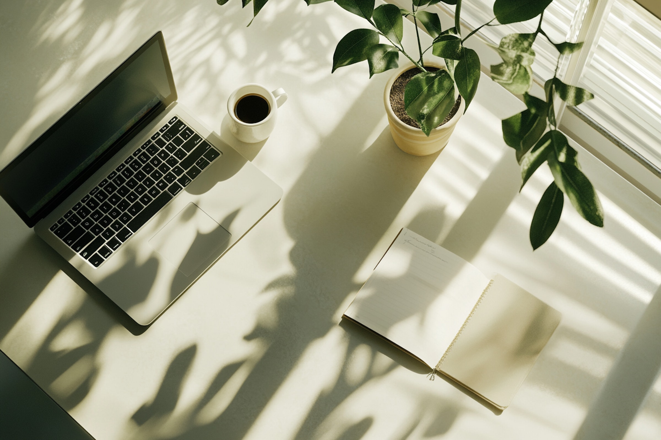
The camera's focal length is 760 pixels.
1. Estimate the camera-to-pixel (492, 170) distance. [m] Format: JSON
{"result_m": 1.25}
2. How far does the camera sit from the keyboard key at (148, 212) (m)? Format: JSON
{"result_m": 1.20}
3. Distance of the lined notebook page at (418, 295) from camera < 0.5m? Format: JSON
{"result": false}
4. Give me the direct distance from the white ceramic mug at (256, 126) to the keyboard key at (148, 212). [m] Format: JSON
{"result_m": 0.22}
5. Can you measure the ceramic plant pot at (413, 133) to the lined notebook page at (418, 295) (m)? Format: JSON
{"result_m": 0.25}
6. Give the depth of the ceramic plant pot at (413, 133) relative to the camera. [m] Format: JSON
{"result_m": 1.14}
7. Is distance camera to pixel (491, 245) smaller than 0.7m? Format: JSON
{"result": false}
